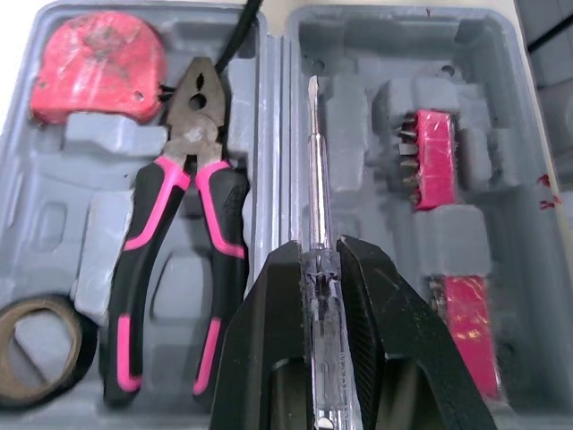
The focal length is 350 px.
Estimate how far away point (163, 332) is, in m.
0.142
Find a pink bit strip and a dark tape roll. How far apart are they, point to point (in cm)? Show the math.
Pink bit strip: at (175, 178), depth: about 15.1 cm
Dark tape roll: at (19, 396), depth: about 13.0 cm
Difference across the image: about 9.8 cm
Depth difference = 15.1 - 13.0 = 2.1 cm
Total distance = sqrt(difference across the image^2 + depth difference^2) = sqrt(9.8^2 + 2.1^2) = 10.0 cm
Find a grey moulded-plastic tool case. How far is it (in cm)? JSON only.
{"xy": [387, 62], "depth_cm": 18.5}
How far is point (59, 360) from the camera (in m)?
0.133
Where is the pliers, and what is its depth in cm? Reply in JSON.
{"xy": [195, 114], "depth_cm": 16.3}
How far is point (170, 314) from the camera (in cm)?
14.3
